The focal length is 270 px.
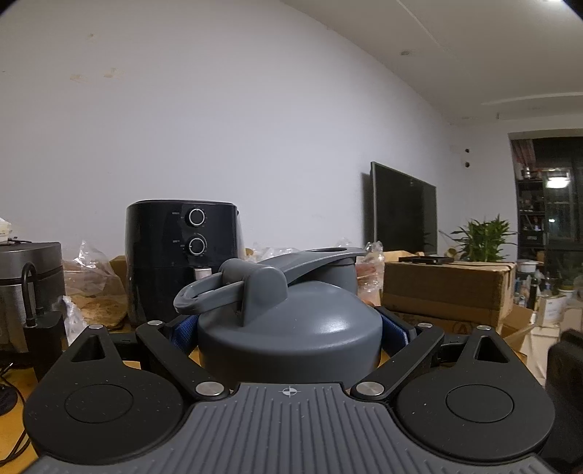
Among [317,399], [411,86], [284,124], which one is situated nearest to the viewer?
[317,399]

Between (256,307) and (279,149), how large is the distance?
116.4 cm

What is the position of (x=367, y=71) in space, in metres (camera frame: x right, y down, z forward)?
(0.556, -1.236, 1.583)

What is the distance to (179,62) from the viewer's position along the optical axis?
0.849 meters

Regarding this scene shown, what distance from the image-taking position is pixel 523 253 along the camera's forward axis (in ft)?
7.183

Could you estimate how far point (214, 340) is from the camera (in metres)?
0.096

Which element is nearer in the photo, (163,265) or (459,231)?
(163,265)

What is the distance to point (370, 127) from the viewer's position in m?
1.575

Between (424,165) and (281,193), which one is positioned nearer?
(281,193)

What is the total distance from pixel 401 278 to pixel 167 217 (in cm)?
45.0

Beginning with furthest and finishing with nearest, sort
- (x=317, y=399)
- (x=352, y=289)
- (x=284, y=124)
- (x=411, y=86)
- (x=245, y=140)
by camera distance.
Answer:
(x=411, y=86) > (x=284, y=124) > (x=245, y=140) > (x=352, y=289) > (x=317, y=399)

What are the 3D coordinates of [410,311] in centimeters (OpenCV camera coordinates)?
(21.4, 11.7, 44.0)

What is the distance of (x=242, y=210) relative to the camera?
42.27 inches

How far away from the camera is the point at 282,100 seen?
1.165 m

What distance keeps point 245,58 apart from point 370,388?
1.342 m

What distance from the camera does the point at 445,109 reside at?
7.322ft

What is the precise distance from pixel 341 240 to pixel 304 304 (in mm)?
1363

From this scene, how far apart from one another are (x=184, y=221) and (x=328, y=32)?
5.457 feet

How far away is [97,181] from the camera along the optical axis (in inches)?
28.34

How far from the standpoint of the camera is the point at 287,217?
3.972 feet

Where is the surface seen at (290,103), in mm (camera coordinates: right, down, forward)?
(7, -691, 1195)

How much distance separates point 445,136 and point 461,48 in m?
1.248

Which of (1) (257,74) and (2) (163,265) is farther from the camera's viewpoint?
(1) (257,74)
